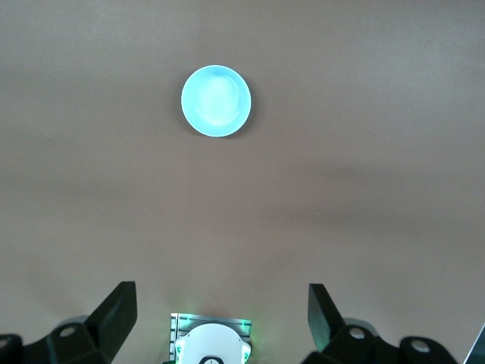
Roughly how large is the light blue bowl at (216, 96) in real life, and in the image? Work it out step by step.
True size ≈ 12.2 cm
Edges: (215, 65), (215, 136)
Size in the image = 136 - 65 = 71 px
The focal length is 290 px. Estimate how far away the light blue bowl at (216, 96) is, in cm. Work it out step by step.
Depth = focal length * true size / size in the image = 290 * 12.2 / 71 = 49.8 cm
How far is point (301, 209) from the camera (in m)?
0.613
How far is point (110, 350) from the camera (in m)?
0.121
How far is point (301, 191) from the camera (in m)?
0.600
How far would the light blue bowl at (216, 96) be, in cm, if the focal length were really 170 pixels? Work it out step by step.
Depth = focal length * true size / size in the image = 170 * 12.2 / 71 = 29.2 cm
